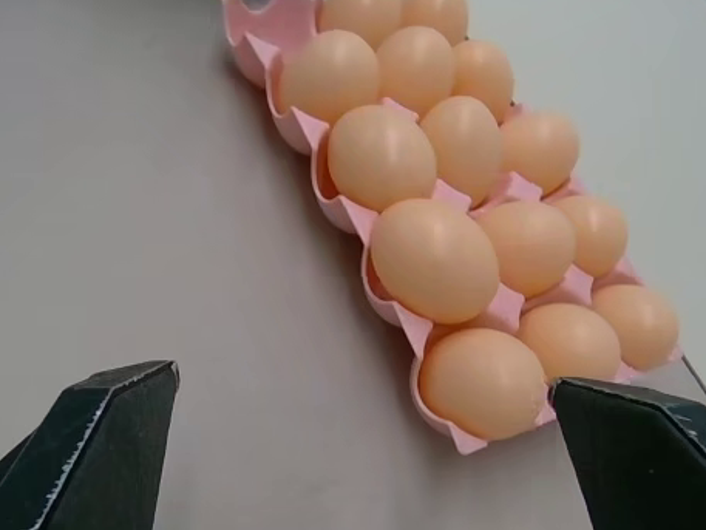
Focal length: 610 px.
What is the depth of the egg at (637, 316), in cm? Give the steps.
Actual size: about 3.6 cm
Endpoints: (619, 285), (664, 362)
Size in the image = sqrt((664 - 619)^2 + (362 - 285)^2) = 89 px
Distance = focal length * actual size / size in the image = 610 * 3.6 / 89 = 24.7 cm
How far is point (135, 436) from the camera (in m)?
0.081
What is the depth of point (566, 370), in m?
0.215
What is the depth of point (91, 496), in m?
0.066
